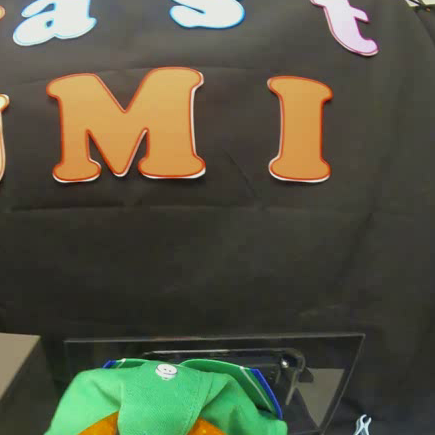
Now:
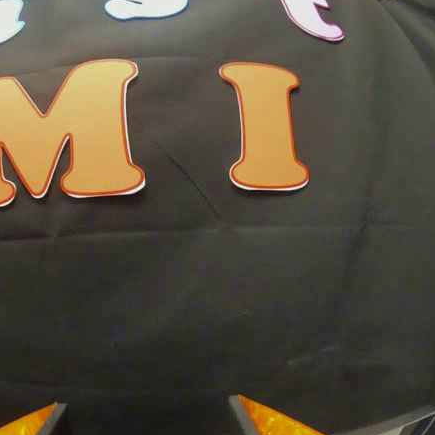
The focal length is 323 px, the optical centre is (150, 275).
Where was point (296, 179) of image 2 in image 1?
[320, 174]
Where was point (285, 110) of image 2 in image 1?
[318, 118]
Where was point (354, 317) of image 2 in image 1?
[355, 284]
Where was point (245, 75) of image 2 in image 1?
[288, 87]
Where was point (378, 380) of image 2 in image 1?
[371, 338]
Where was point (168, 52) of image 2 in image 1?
[227, 63]
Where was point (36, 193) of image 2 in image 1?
[118, 172]
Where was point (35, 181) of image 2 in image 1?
[117, 163]
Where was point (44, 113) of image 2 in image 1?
[125, 109]
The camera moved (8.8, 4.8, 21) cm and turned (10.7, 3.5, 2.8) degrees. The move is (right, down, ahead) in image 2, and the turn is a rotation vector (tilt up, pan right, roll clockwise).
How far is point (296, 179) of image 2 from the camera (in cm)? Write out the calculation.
In image 1: (320, 174)
Lens distortion: too large to triangulate
Depth ≈ 60.7 cm
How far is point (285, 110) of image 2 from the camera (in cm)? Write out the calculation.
In image 1: (318, 118)
Lens distortion: too large to triangulate
Depth ≈ 56.5 cm
